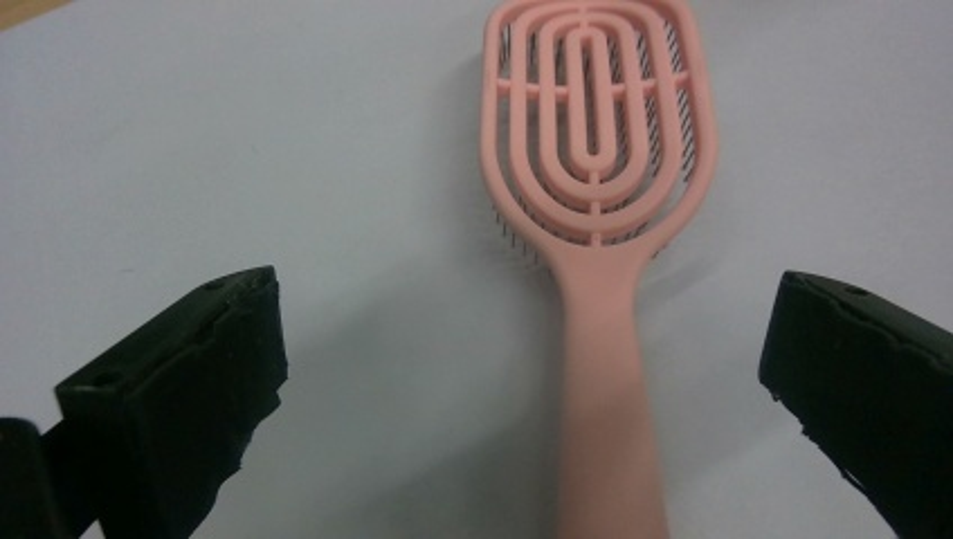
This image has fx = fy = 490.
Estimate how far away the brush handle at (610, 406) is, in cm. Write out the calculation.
Real span ≈ 2.2 cm
Edge pixels: (563, 406), (648, 406)
Span in the image = 648 - 563 = 85 px
Distance = focal length · real span / span in the image = 490 · 2.2 / 85 = 12.7 cm
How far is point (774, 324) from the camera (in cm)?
8.7
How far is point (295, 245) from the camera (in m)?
0.188
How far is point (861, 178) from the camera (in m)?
0.173
